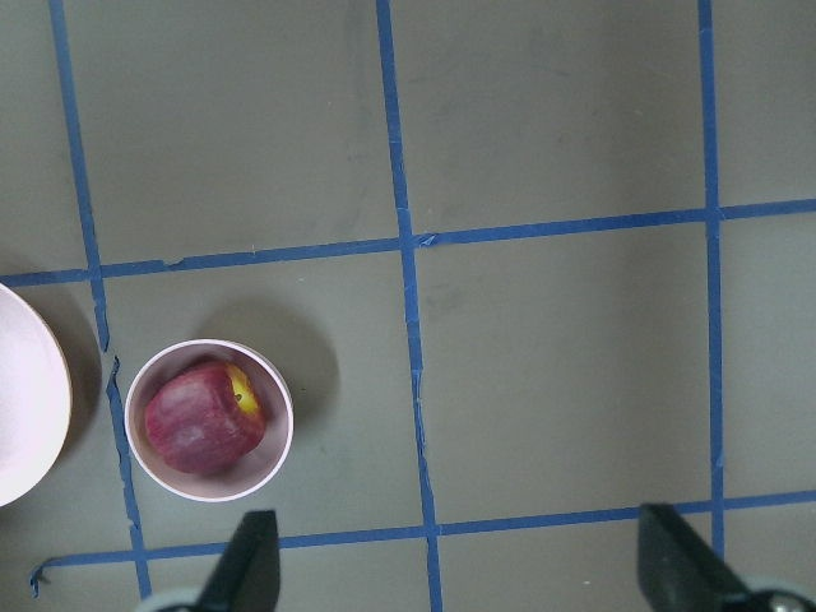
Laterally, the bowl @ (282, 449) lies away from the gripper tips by 109 mm to the left.
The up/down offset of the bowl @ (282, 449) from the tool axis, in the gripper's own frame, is 76 mm down.
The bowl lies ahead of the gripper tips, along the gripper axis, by 271 mm.
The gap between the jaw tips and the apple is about 289 mm.
